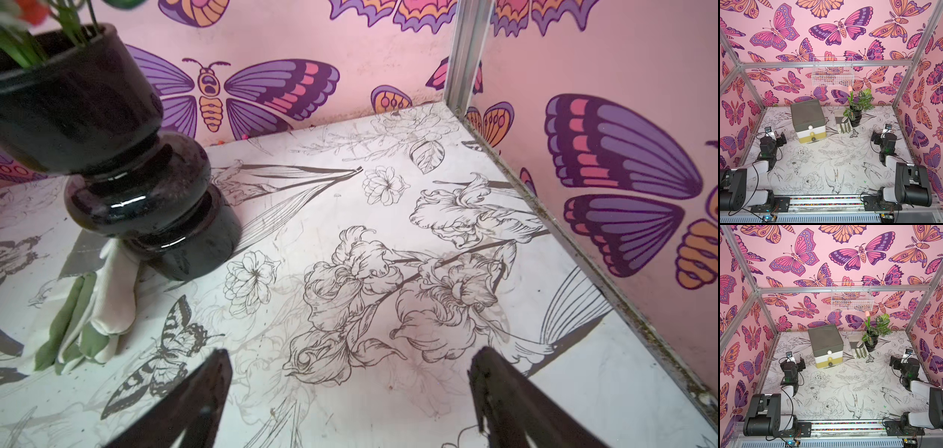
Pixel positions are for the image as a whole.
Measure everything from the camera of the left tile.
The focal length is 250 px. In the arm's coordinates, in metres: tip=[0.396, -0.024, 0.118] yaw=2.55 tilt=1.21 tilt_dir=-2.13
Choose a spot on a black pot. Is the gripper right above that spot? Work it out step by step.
Black pot: pixel (128, 173)
Going straight down, the gripper lands at: (367, 412)
Offset right in the image ≈ -0.166 m
Offset up in the image ≈ 0.120 m
Image right, in the arm's axes = (cos(yaw), sin(yaw)) = (cos(2.55), sin(2.55)) = (-0.830, 0.558)
Image up, in the arm's axes = (-sin(yaw), cos(yaw)) = (-0.558, -0.830)
Move = offset right * image right + offset up * image up = -0.166 * (-0.830, 0.558) + 0.120 * (-0.558, -0.830) = (0.071, -0.192) m
Goal = tip + move = (0.396, -0.024) + (0.071, -0.192) = (0.467, -0.216) m
Length of the move = sqrt(0.071^2 + (-0.192)^2) = 0.205 m
Lined up (within 0.02 m)? 0.205 >= 0.02, so no
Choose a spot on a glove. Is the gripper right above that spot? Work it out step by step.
Glove: pixel (97, 306)
Going straight down, the gripper lands at: (367, 412)
Offset right in the image ≈ -0.194 m
Offset up in the image ≈ 0.053 m
Image right, in the arm's axes = (cos(yaw), sin(yaw)) = (cos(2.55), sin(2.55)) = (-0.830, 0.558)
Image up, in the arm's axes = (-sin(yaw), cos(yaw)) = (-0.558, -0.830)
Move = offset right * image right + offset up * image up = -0.194 * (-0.830, 0.558) + 0.053 * (-0.558, -0.830) = (0.131, -0.152) m
Goal = tip + move = (0.396, -0.024) + (0.131, -0.152) = (0.527, -0.176) m
Length of the move = sqrt(0.131^2 + (-0.152)^2) = 0.201 m
Lined up (within 0.02 m)? 0.201 >= 0.02, so no
